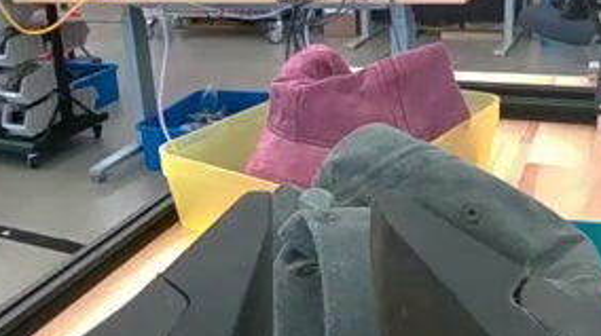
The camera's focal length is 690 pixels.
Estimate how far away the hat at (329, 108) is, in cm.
51.7
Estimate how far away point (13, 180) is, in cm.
309.6
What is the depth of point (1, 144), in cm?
329.1
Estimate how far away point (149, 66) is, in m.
3.139
